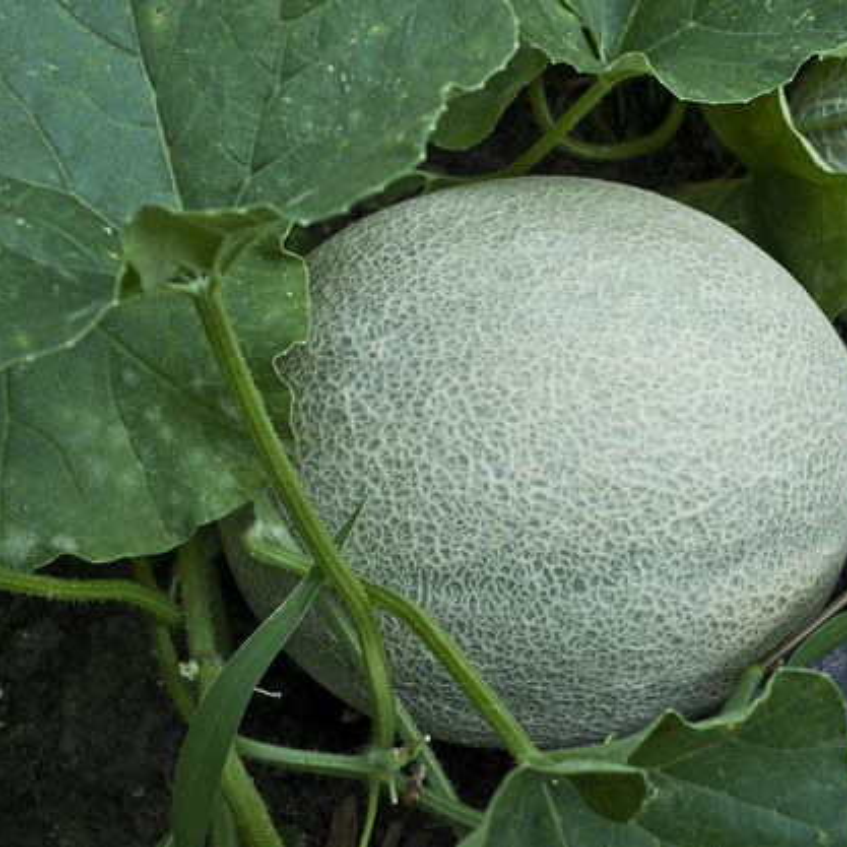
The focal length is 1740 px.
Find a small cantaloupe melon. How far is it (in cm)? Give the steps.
Pixel: (573, 451)
Edge pixels: (311, 317), (835, 579)
Size in pixels = sqrt((835 - 311)^2 + (579 - 317)^2) = 586 px
Real size: about 14.7 cm
Distance = focal length * real size / size in pixels = 1740 * 14.7 / 586 = 43.6 cm
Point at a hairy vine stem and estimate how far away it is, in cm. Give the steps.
Pixel: (297, 498)
Edge pixels: (196, 279), (395, 734)
Size in pixels = sqrt((395 - 196)^2 + (734 - 279)^2) = 497 px
Real size: about 10.8 cm
Distance = focal length * real size / size in pixels = 1740 * 10.8 / 497 = 37.8 cm
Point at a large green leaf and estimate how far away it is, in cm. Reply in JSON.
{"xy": [809, 206], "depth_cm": 51.1}
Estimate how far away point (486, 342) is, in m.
0.429
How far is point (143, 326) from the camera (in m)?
0.432
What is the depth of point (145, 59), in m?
0.422
